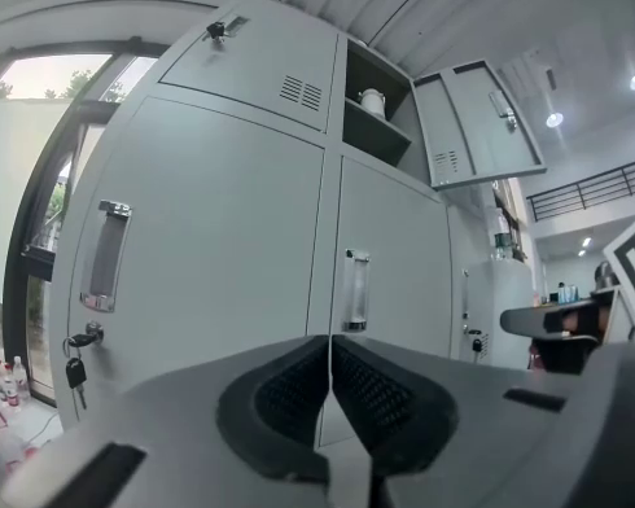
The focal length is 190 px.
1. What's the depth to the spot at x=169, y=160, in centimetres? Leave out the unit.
17.4
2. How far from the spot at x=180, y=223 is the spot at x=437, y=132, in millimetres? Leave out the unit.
575
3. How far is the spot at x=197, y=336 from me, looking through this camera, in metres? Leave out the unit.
0.170
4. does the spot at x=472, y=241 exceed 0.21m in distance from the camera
yep
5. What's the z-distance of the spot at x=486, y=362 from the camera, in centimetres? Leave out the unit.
42.5
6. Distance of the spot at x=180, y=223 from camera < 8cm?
nope
